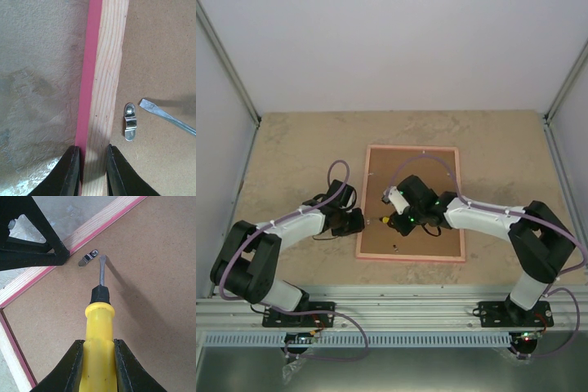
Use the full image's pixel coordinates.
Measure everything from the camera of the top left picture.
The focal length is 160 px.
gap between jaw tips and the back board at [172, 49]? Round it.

About 8 centimeters from the back board at [172, 49].

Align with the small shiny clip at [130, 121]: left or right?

Should be right.

